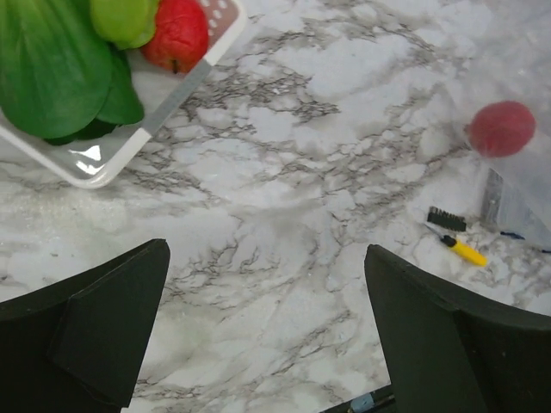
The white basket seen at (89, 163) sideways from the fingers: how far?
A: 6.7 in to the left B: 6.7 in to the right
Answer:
A
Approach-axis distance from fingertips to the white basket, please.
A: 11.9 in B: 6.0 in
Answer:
B
